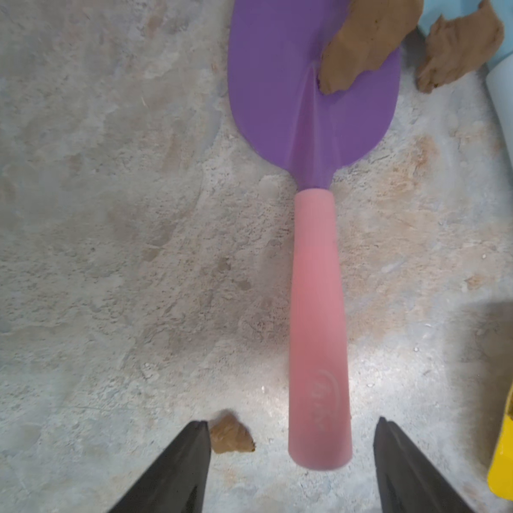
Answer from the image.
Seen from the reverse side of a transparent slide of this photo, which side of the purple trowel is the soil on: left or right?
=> left
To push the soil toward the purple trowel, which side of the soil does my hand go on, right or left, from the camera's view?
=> right
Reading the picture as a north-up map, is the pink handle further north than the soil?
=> no
